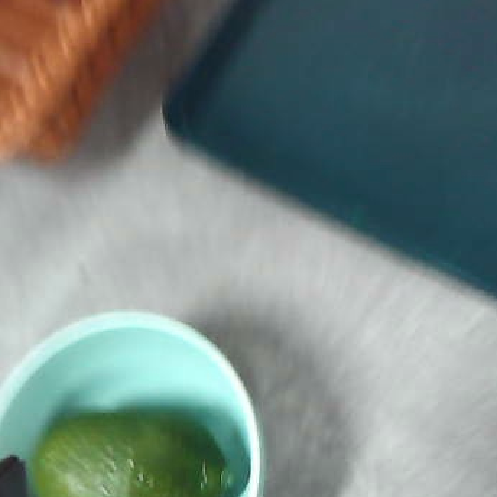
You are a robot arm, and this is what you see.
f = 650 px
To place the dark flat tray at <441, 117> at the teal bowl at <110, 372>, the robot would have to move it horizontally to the left in the image.
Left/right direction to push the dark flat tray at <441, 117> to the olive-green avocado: left.
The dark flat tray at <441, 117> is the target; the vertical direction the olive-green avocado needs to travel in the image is up.
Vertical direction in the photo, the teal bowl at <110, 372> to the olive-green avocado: down.
